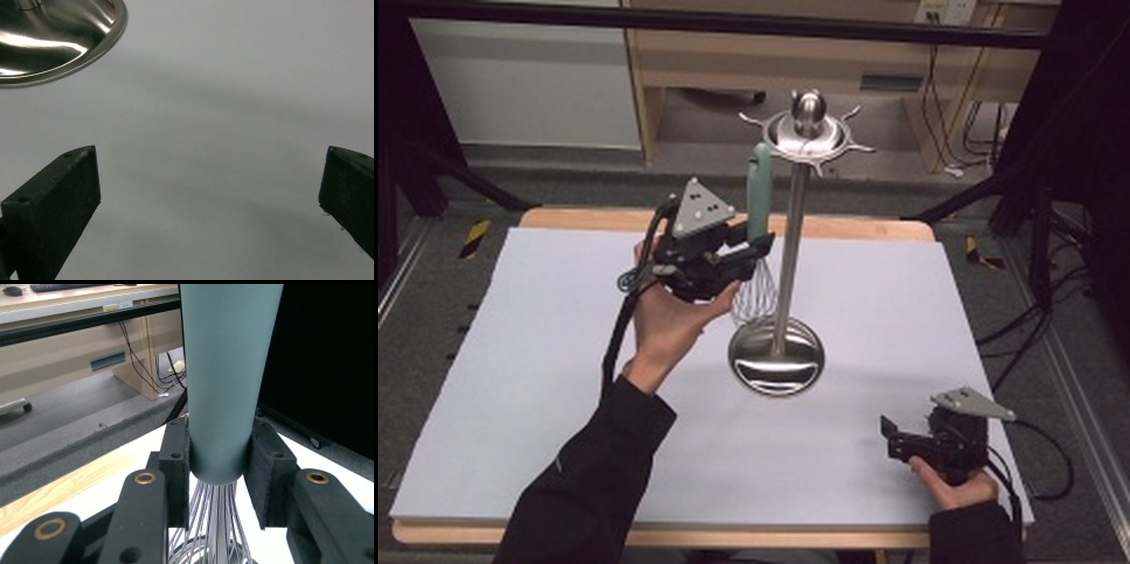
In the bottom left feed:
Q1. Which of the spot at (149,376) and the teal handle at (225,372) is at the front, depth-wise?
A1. teal handle at (225,372)

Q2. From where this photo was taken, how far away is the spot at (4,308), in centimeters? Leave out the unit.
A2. 105.4

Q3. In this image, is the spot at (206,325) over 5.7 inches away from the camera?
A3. No

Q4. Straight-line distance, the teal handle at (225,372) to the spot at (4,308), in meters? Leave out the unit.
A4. 1.328

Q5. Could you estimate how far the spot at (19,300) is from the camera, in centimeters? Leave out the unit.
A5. 112.7

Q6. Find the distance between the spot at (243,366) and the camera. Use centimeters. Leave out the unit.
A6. 7.0

